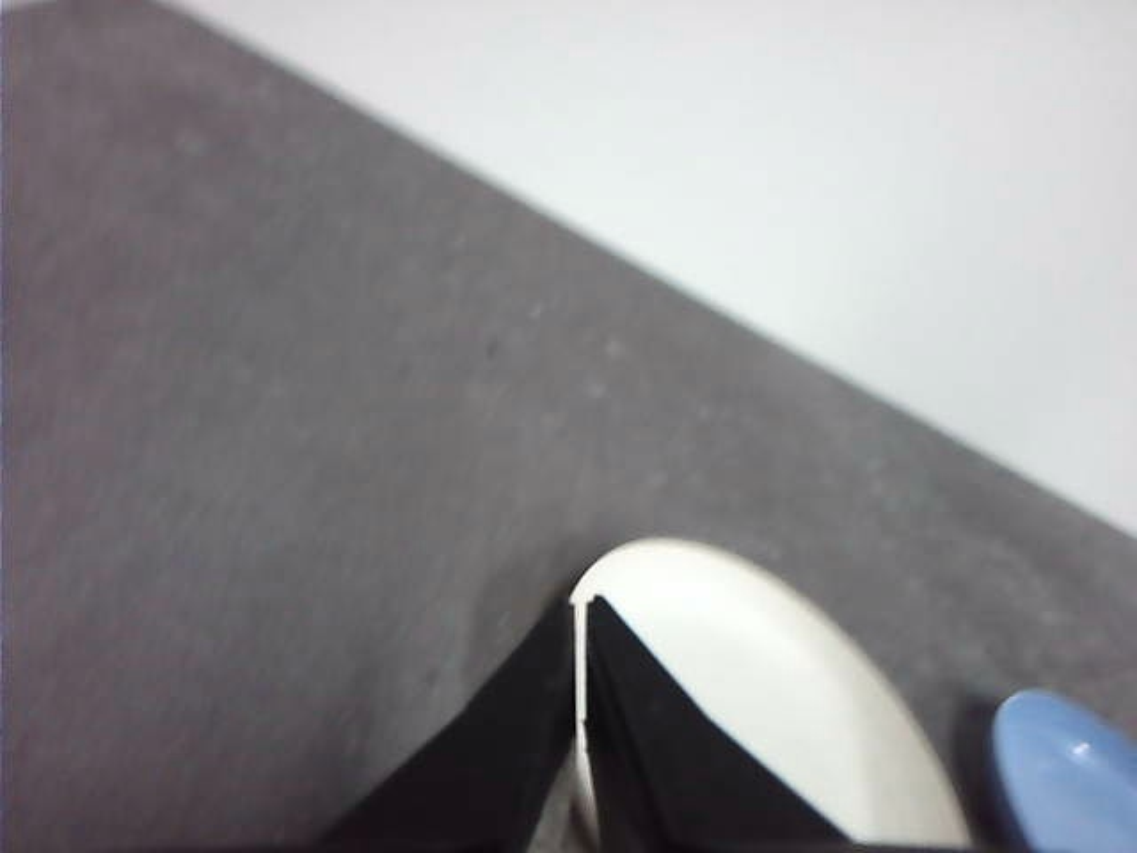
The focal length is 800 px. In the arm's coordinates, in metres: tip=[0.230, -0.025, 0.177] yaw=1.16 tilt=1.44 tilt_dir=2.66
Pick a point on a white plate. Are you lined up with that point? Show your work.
White plate: at (782, 711)
Spot straight below the gripper: below the image
Offset right in the image ~ 0.186 m
Offset up in the image ~ 0.175 m
Image right, in the arm's axes = (cos(yaw), sin(yaw)) = (cos(1.16), sin(1.16)) = (0.399, 0.917)
Image up, in the arm's axes = (-sin(yaw), cos(yaw)) = (-0.917, 0.399)
Move = offset right * image right + offset up * image up = 0.186 * (0.399, 0.917) + 0.175 * (-0.917, 0.399) = (-0.086, 0.240) m
Target = tip + move = (0.230, -0.025) + (-0.086, 0.240) = (0.144, 0.215) m
Length of the move = sqrt((-0.086)**2 + 0.240**2) = 0.255 m
Lined up (within 0.02 m)? 0.255 >= 0.02, so no
